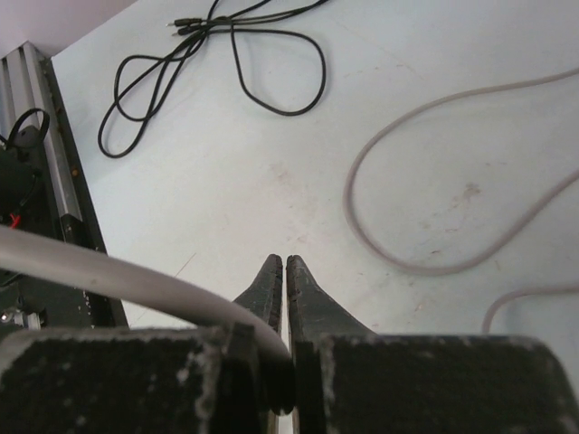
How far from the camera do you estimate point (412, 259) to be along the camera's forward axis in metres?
0.26

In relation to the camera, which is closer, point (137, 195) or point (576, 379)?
point (576, 379)

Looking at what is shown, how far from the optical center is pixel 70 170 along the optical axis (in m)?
0.42

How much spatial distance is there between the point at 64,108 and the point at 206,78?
19.8cm

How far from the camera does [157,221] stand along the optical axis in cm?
34.2

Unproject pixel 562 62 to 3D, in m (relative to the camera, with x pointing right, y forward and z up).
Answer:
(0.207, 0.294, 0.117)

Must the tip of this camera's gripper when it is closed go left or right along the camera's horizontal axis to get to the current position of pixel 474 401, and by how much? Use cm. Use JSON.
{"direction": "right", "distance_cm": 1.7}

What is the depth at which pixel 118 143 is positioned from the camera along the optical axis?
16.01 inches

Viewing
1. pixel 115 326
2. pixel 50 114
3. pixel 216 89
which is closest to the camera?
pixel 115 326

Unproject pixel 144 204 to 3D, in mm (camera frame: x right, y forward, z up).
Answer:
(-133, 356, 11)

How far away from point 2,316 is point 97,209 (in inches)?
4.76

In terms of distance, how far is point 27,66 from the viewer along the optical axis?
1.784 ft

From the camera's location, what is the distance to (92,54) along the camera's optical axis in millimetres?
503

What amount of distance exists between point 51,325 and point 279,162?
236 mm

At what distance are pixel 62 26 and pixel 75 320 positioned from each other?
0.49 meters

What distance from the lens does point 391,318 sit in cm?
24.8

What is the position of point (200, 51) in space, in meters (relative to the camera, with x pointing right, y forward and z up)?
(-0.100, 0.435, 0.185)

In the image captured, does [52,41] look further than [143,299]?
Yes

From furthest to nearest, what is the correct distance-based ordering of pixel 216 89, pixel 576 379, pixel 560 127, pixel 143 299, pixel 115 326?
pixel 216 89, pixel 115 326, pixel 560 127, pixel 576 379, pixel 143 299

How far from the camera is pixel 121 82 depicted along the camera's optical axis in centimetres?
45.3

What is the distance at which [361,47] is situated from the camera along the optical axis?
364mm

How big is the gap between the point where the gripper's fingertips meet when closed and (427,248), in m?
0.15

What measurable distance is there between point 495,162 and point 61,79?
1.691ft

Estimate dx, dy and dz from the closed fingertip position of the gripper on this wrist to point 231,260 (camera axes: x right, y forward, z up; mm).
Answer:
(-43, 153, -16)

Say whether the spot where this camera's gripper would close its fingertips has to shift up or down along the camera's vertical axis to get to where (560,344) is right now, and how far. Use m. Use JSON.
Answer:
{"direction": "down", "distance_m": 0.053}

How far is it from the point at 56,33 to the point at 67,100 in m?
0.20

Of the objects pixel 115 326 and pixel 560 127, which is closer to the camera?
pixel 560 127
